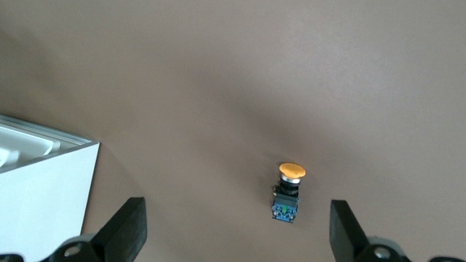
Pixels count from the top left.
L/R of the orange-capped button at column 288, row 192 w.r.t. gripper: Right.
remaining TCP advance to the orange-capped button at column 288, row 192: 28.1 cm.
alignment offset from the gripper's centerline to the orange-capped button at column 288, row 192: 5.2 cm right, then 11.8 cm down.
